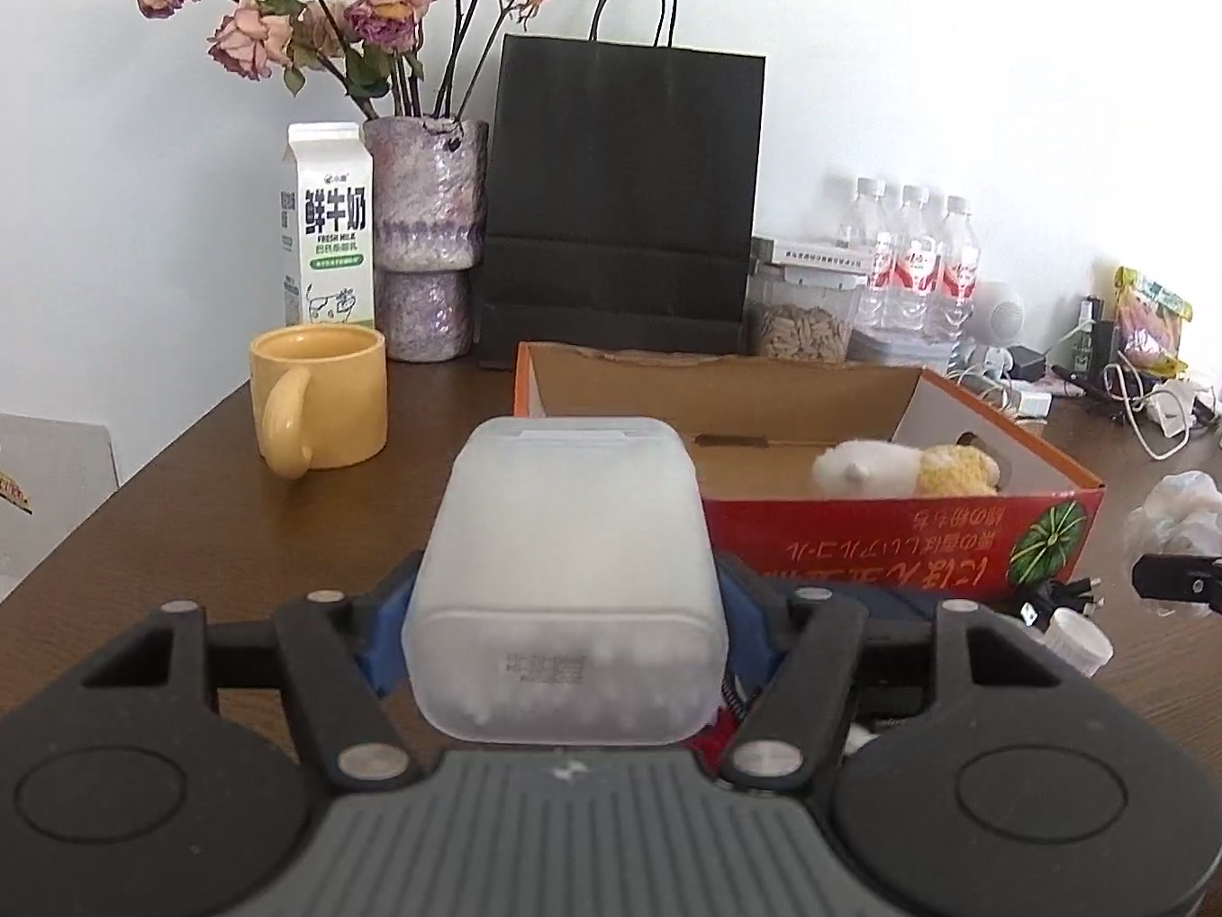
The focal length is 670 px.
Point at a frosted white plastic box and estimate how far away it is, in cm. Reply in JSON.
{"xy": [568, 583], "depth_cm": 11.0}
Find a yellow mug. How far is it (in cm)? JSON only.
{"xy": [321, 398], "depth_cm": 39.7}
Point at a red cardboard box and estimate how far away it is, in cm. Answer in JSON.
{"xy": [892, 533], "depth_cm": 27.7}
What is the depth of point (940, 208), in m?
0.690
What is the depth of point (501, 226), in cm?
61.2
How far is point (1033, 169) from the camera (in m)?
0.689
